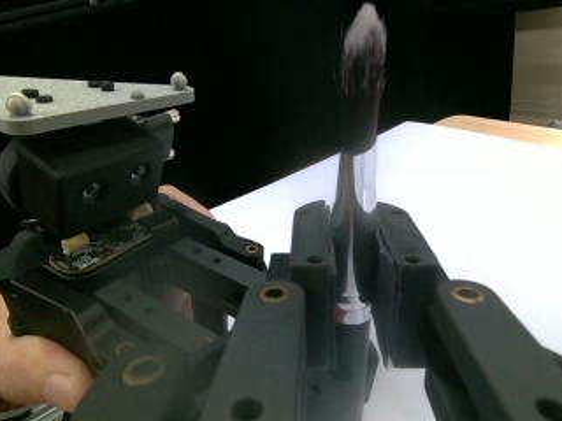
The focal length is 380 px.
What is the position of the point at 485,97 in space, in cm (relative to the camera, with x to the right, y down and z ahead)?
(68.2, -37.8, 121.0)

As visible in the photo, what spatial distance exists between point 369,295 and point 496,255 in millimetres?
240

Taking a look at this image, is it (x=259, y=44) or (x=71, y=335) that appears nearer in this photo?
(x=71, y=335)

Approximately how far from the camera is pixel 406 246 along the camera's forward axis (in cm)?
7.9

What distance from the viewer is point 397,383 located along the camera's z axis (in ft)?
0.713

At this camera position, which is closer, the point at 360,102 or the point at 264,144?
the point at 360,102

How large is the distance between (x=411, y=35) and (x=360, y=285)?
4.885ft

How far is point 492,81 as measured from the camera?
1.164 meters

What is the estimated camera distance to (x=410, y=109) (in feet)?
4.952

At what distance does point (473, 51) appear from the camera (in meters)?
1.179

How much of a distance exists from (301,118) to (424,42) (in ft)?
1.766

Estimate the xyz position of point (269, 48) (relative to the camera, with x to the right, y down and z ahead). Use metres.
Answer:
(-0.032, -0.493, 1.158)

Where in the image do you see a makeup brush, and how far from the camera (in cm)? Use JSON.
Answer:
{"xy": [355, 165], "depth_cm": 8.4}

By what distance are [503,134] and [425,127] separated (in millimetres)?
106

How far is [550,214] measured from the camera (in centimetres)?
30.0

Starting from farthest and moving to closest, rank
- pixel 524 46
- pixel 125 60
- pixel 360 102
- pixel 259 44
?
pixel 524 46 > pixel 259 44 > pixel 125 60 > pixel 360 102

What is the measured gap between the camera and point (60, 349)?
125mm

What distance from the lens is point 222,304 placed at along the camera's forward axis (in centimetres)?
15.2
